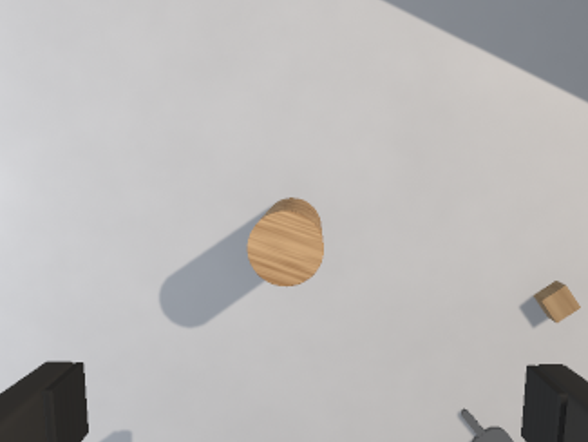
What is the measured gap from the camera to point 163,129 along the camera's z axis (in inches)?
11.50

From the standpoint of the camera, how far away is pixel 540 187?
0.286 meters

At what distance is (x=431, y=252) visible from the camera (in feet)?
0.968

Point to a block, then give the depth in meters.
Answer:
(556, 301), 0.284 meters

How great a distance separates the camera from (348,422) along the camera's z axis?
314 mm

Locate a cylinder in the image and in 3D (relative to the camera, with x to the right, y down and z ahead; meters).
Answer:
[286,243], at (-0.003, 0.012, 0.222)

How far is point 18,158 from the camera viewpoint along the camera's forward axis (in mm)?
299

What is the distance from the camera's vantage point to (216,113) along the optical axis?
28.9cm
